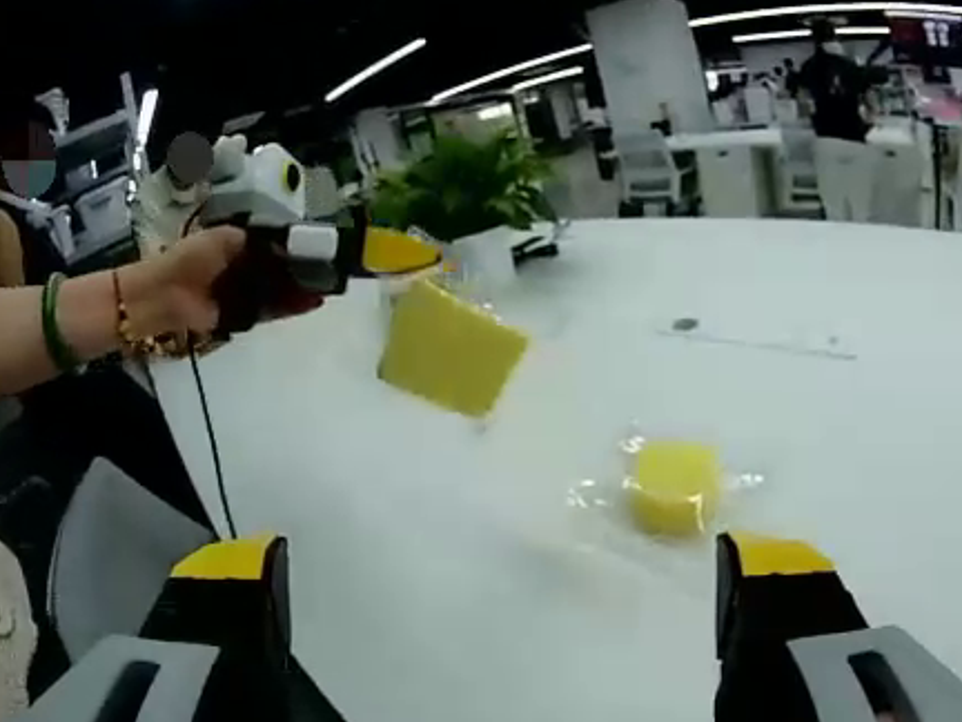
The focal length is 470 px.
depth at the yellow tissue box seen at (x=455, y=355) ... 29.9 cm
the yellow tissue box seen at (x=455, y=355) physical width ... 8.3 cm
